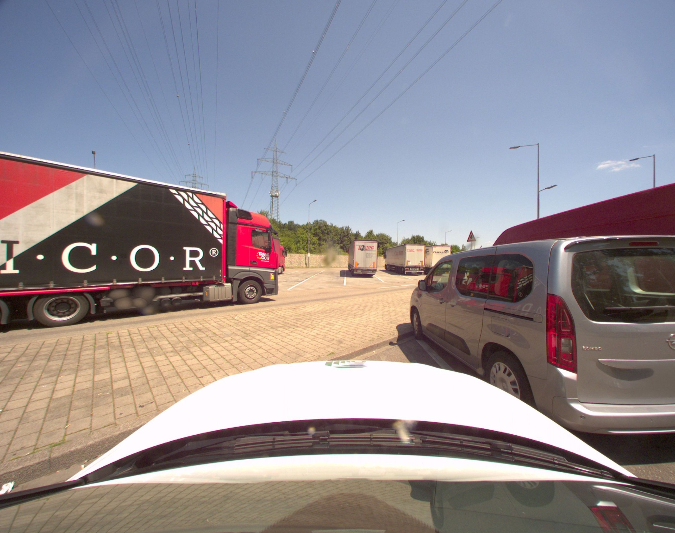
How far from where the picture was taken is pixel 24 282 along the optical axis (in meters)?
5.79

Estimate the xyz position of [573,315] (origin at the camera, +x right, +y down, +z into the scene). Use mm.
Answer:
(1845, 399, 2019)

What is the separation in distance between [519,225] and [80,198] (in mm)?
11054

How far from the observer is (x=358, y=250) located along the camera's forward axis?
2669 cm

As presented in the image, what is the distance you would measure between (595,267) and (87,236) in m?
9.79

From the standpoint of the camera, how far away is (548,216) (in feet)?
17.0

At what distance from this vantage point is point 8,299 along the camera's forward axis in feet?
19.9

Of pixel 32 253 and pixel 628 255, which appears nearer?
pixel 628 255

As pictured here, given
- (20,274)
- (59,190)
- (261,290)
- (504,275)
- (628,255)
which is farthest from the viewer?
(261,290)

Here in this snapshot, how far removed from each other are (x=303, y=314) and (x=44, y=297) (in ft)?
20.3

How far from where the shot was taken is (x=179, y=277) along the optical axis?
317 inches

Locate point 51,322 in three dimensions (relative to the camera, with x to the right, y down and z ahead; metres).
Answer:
(-7.03, 1.37, 6.10)

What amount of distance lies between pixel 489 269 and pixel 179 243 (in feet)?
28.2

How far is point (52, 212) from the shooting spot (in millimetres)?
6101

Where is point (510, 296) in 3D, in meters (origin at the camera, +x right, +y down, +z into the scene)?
(1.64, 0.31, 2.47)

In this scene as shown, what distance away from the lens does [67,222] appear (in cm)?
630

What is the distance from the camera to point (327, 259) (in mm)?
52656

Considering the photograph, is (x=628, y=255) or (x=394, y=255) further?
(x=394, y=255)

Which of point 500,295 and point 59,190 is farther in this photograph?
point 59,190

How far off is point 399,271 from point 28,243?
33.2 metres

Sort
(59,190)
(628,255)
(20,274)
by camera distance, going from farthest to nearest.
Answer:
1. (59,190)
2. (20,274)
3. (628,255)

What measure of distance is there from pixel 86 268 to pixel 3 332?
1957 millimetres

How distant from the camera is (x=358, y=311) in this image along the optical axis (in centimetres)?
751
